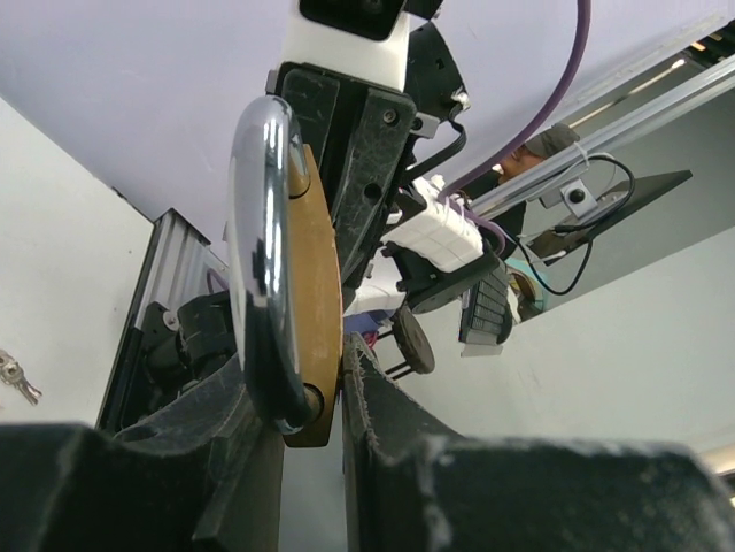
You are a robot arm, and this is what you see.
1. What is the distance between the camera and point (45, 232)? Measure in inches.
Estimated at 21.9 inches.
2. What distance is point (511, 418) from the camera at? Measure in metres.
About 2.689 metres.
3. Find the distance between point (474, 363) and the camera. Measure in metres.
It's roughly 2.909 metres from the lens.
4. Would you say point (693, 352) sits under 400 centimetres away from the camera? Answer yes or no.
Yes.
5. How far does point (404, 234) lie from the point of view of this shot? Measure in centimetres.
About 44.4 centimetres from the camera.
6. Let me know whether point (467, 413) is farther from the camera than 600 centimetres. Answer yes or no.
No.
